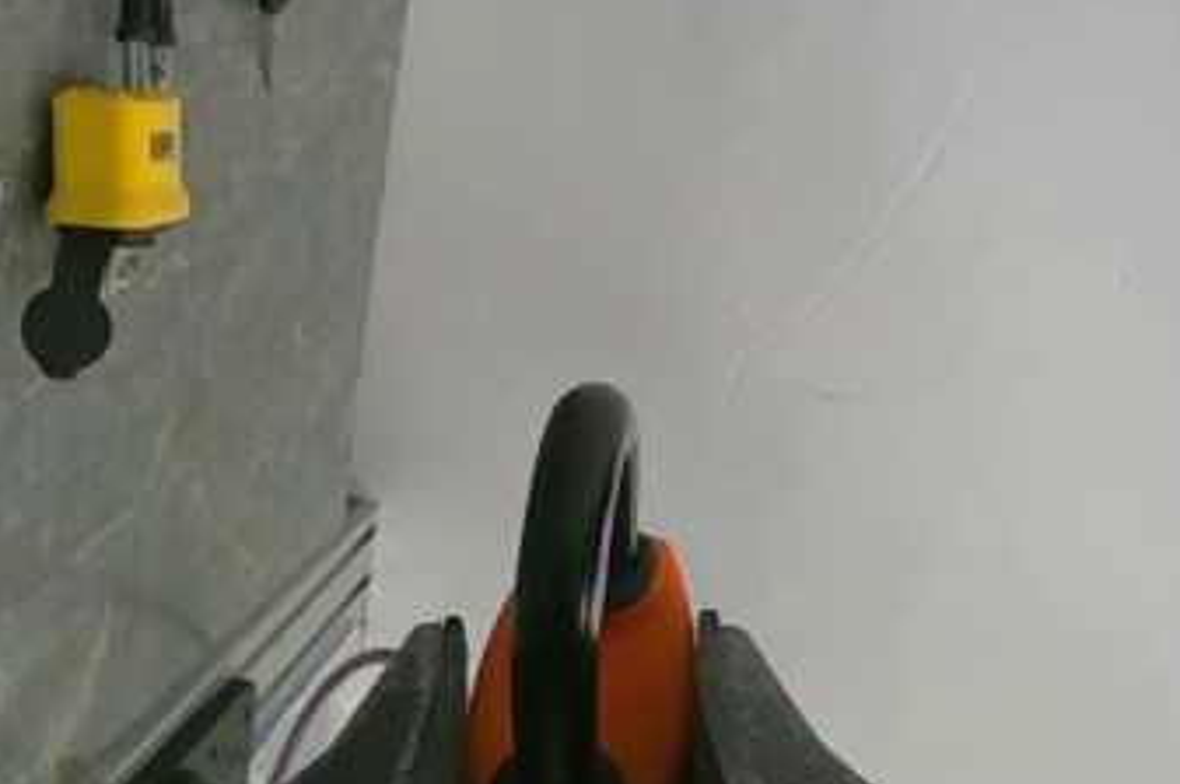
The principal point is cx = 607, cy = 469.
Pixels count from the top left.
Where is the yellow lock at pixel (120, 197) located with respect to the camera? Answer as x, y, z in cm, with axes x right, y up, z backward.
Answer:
(-12.7, 7.1, -39.7)
